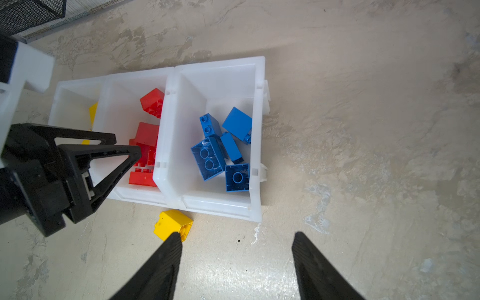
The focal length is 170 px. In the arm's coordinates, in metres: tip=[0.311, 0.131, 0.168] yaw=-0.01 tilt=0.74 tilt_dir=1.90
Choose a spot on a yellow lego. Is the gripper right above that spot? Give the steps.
Yellow lego: at (174, 222)
Where the gripper would land: (269, 213)
Offset right in the image ~ -0.132 m
Offset up in the image ~ -0.014 m
Image right, in the arm's axes = (cos(yaw), sin(yaw)) = (cos(-0.01), sin(-0.01)) = (1.000, -0.010)
Image up, in the arm's axes = (-sin(yaw), cos(yaw)) = (0.010, 1.000)
Move = offset right * image right + offset up * image up = -0.132 * (1.000, -0.010) + (-0.014) * (0.010, 1.000) = (-0.132, -0.013) m
New position = tip + move = (0.311, 0.131) + (-0.132, -0.013) = (0.179, 0.118) m
Length of the move = sqrt((-0.132)**2 + (-0.013)**2) = 0.133 m
Lined up (within 0.02 m)? 0.133 >= 0.02, so no
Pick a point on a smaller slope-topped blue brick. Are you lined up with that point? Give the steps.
Smaller slope-topped blue brick: at (237, 172)
Where the gripper would land: (269, 213)
Offset right in the image ~ -0.032 m
Offset up in the image ~ 0.050 m
Image right, in the arm's axes = (cos(yaw), sin(yaw)) = (cos(-0.01), sin(-0.01)) = (1.000, -0.010)
Image up, in the arm's axes = (-sin(yaw), cos(yaw)) = (0.010, 1.000)
Move = offset right * image right + offset up * image up = -0.032 * (1.000, -0.010) + 0.050 * (0.010, 1.000) = (-0.032, 0.050) m
New position = tip + move = (0.311, 0.131) + (-0.032, 0.050) = (0.279, 0.181) m
Length of the move = sqrt((-0.032)**2 + 0.050**2) = 0.059 m
Lined up (within 0.02 m)? 0.059 >= 0.02, so no
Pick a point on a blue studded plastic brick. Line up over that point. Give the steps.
Blue studded plastic brick: at (207, 152)
Where the gripper would land: (269, 213)
Offset right in the image ~ -0.078 m
Offset up in the image ~ 0.076 m
Image right, in the arm's axes = (cos(yaw), sin(yaw)) = (cos(-0.01), sin(-0.01)) = (1.000, -0.010)
Image up, in the arm's axes = (-sin(yaw), cos(yaw)) = (0.010, 1.000)
Move = offset right * image right + offset up * image up = -0.078 * (1.000, -0.010) + 0.076 * (0.010, 1.000) = (-0.077, 0.077) m
New position = tip + move = (0.311, 0.131) + (-0.077, 0.077) = (0.234, 0.208) m
Length of the move = sqrt((-0.077)**2 + 0.077**2) = 0.109 m
Lined up before moving (within 0.02 m)? 0.109 >= 0.02, so no
